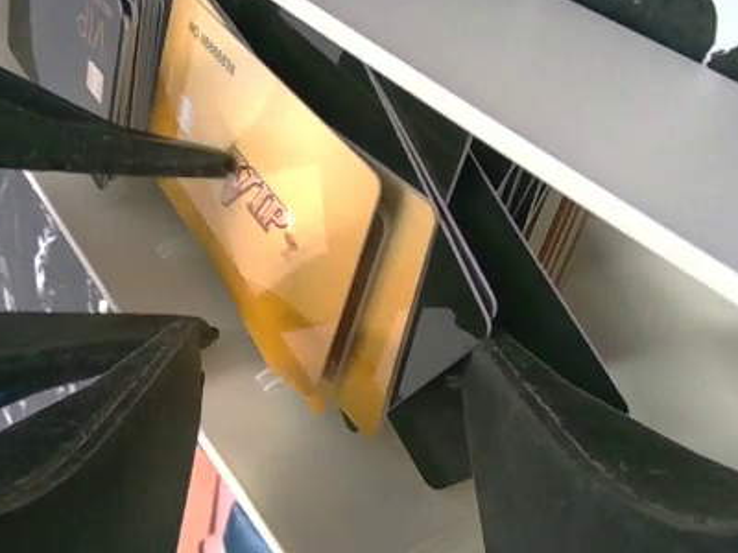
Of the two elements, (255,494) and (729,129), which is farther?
(255,494)

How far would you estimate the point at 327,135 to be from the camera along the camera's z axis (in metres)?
0.149

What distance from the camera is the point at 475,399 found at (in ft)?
0.459

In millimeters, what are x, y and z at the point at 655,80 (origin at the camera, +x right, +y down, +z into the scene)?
(49, -34, 137)

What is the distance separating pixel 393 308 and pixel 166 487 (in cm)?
5.2

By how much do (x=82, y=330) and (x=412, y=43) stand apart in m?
0.099

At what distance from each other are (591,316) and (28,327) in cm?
12.5

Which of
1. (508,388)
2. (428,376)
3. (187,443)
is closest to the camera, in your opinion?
(508,388)

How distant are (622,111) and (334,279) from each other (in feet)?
0.207

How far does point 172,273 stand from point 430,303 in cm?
8.8

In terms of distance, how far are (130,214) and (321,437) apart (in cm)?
9.1

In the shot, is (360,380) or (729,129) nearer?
(729,129)

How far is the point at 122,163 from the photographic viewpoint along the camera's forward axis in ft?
0.524

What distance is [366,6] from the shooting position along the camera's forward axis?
0.127 metres

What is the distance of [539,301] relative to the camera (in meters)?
0.143

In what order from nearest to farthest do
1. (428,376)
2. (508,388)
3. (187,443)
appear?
(508,388) < (187,443) < (428,376)

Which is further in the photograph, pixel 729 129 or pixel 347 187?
pixel 347 187

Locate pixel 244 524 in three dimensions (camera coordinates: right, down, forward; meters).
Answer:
(-0.049, 0.097, 0.315)

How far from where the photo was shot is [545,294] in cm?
14.3

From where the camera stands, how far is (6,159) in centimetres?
14.6

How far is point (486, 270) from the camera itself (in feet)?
0.474

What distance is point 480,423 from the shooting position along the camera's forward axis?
0.135 metres

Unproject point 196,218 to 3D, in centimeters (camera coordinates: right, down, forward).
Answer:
(-4.3, -1.4, 19.6)
